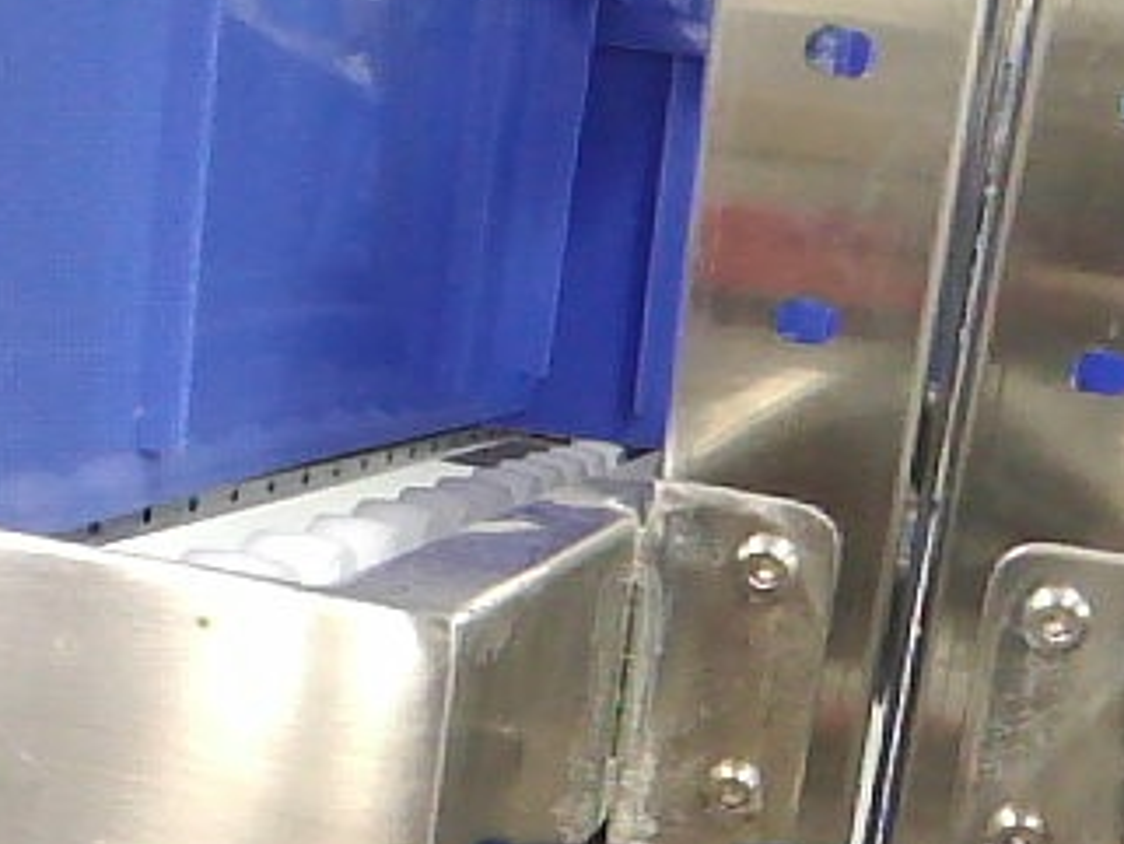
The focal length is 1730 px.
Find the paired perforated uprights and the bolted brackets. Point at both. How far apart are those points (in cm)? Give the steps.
Paired perforated uprights: pixel (1010, 358), depth ≈ 31.9 cm
Bolted brackets: pixel (730, 677), depth ≈ 35.1 cm
Offset in the image plane ≈ 7.8 cm
Depth offset = 35.1 − 31.9 = 3.2 cm
Total distance = √(offset in the image plane² + depth offset²) = √(7.8² + 3.2²) = 8.4 cm
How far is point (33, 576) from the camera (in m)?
0.222
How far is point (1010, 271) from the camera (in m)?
0.315
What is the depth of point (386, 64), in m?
0.481
